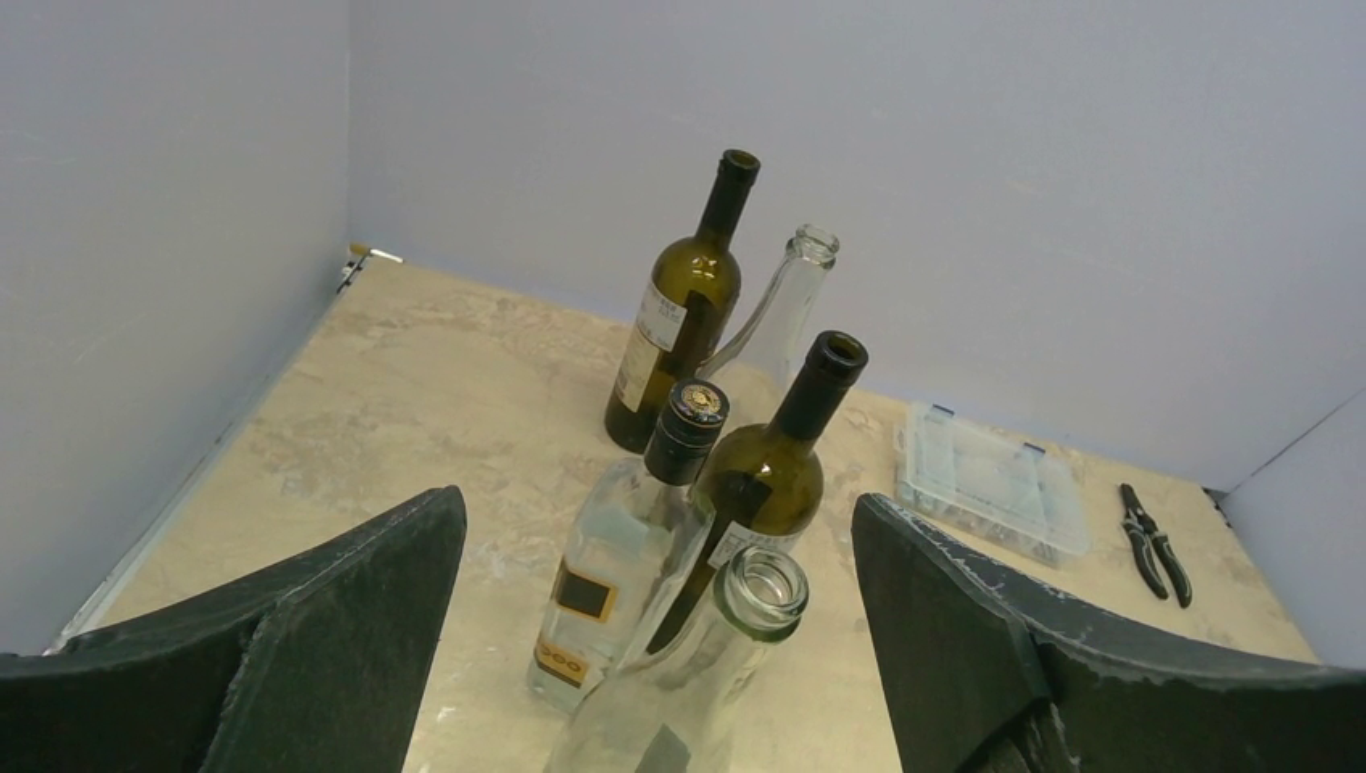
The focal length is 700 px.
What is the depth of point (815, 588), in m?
0.618
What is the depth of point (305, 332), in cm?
69.7
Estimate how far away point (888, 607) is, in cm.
12.0
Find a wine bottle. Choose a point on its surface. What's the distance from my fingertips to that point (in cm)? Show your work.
Where the fingertips would meet: pixel (657, 505), depth ~ 14.8 cm
Wine bottle: pixel (695, 277), depth ~ 55.0 cm
Forward = object depth - fingertip depth = 55.0 - 14.8 = 40.2 cm
Right of the fingertips ~ 1.0 cm
Down from the fingertips ~ -11.3 cm
Total distance = sqrt(forward**2 + right**2 + down**2) = sqrt(40.2**2 + 1.0**2 + (-11.3)**2) = 41.8 cm
